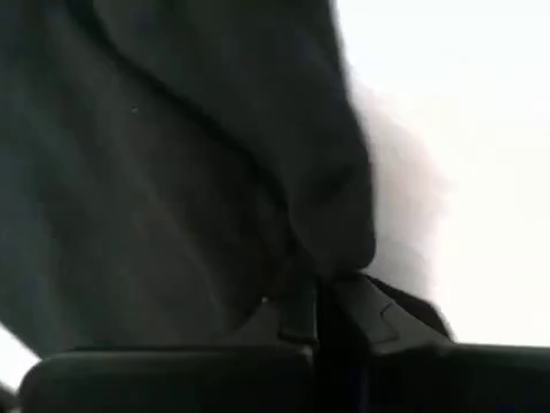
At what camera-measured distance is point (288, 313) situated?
0.225 ft

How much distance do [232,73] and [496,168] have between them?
3.31 inches

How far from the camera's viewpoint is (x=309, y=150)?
11.1 centimetres

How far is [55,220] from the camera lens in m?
0.149

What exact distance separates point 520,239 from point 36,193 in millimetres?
175

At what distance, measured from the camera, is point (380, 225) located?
12.6 centimetres

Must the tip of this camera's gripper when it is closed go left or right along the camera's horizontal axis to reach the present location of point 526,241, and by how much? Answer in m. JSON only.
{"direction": "right", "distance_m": 0.068}

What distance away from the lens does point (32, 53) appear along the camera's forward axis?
0.413 feet

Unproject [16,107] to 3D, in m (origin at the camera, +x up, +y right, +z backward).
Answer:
(0.036, -0.094, -0.135)

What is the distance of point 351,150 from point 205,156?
0.046 m

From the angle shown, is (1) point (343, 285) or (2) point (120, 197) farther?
(2) point (120, 197)

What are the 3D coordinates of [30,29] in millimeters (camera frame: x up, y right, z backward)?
(59, -81, -123)

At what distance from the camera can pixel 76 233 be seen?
14.9 centimetres

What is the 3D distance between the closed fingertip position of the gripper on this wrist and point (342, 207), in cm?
2.2

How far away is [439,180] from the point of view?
0.117m

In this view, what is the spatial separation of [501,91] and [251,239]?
8.6 centimetres

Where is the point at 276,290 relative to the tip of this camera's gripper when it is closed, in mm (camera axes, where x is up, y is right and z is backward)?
(1, -11, 30)

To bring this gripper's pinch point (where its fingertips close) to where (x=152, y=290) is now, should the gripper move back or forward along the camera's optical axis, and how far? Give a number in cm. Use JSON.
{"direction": "forward", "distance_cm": 3.6}

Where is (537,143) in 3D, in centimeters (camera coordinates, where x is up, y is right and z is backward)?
(1.8, 7.5, -10.5)

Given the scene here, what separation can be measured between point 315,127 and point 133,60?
2.38 inches

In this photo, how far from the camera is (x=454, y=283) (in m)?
0.126

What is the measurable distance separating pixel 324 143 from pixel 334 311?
0.052 metres

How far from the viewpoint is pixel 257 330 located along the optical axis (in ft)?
0.205

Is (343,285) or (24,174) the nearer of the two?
(343,285)

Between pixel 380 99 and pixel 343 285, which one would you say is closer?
pixel 343 285
